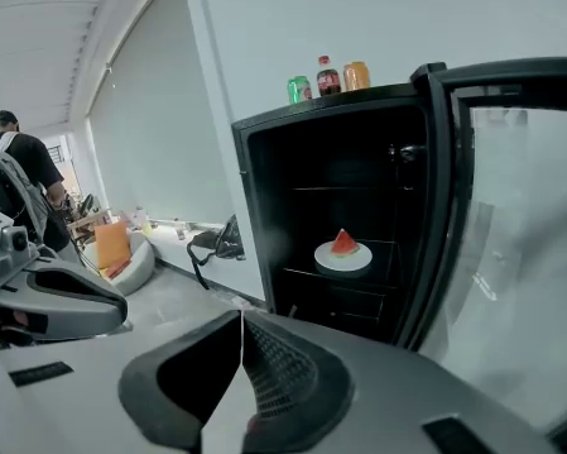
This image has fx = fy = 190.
quick q: the spot at 183,300 under 30 inches from the cam? (Y/N) Answer: N
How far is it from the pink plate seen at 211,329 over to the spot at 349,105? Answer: I'd need a view that shows the pink plate, and this one doesn't.
Kindly provide the distance between the spot at 258,224 and the spot at 411,101. Answer: approx. 15.4 inches
Where in the image can you see the plate? Answer: 346,262
